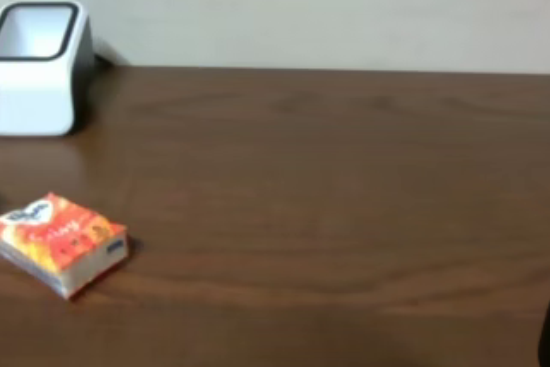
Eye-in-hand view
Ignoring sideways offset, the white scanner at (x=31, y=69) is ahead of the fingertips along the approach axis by 0.36 meters.
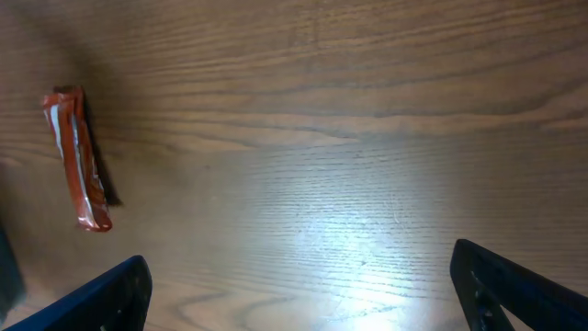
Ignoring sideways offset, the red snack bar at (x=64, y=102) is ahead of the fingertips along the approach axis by 0.25 meters.
